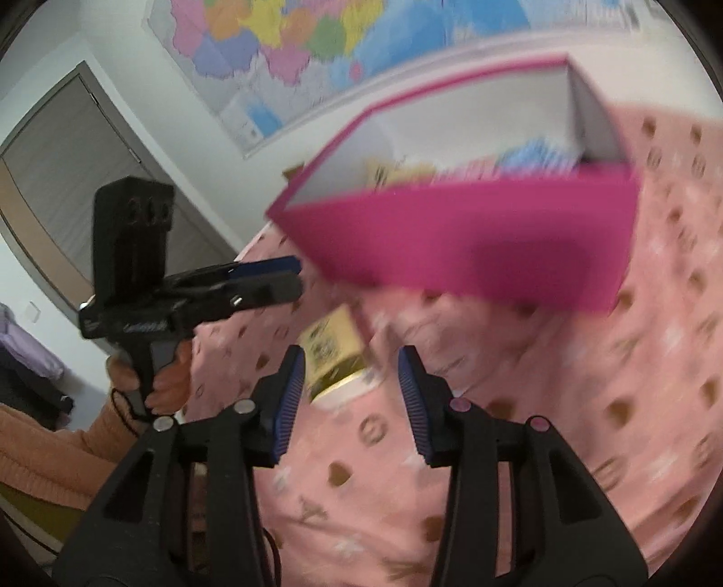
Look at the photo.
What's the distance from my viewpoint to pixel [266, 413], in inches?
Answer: The depth is 2.9 in.
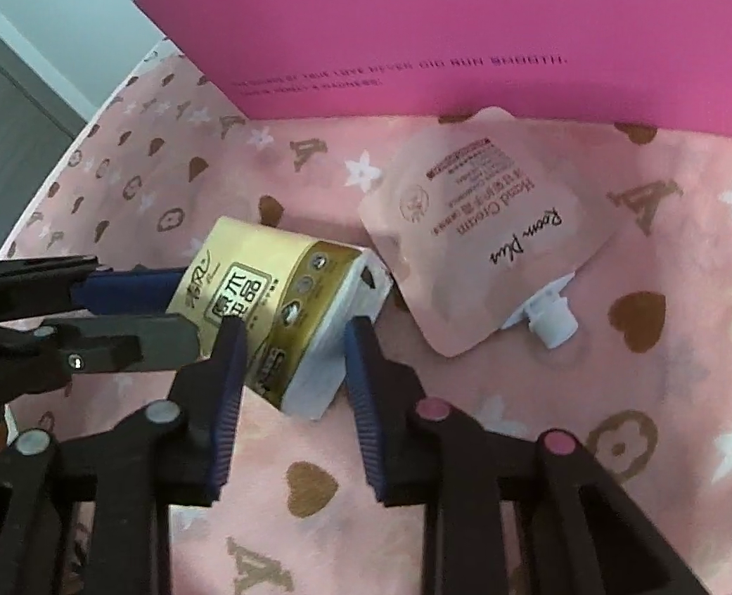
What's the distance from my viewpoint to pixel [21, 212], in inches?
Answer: The depth is 41.3 in.
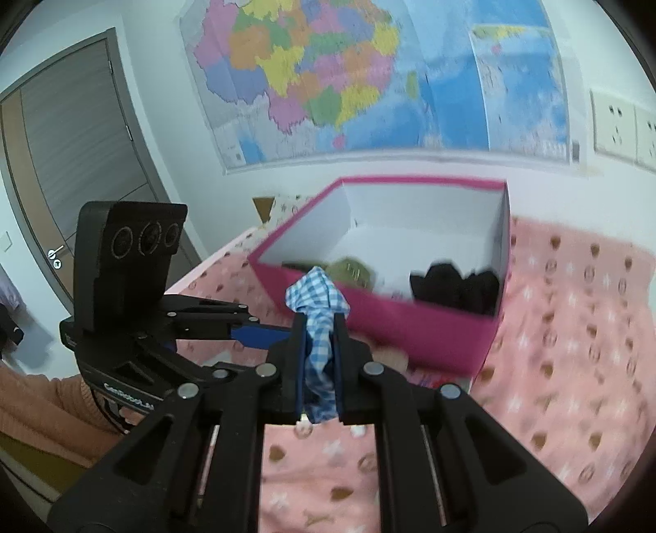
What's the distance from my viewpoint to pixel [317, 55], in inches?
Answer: The depth is 13.7 in.
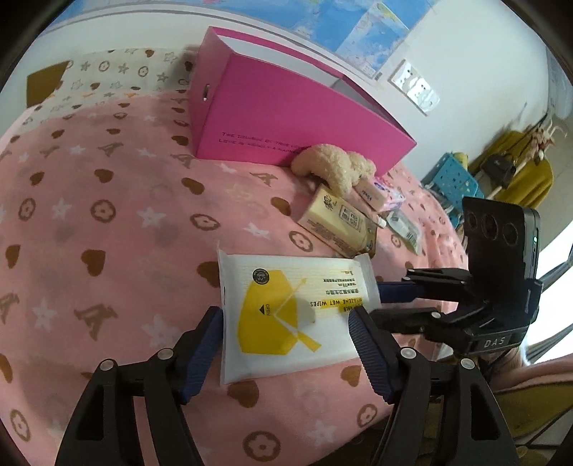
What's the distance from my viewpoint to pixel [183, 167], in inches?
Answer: The depth is 6.5 in.
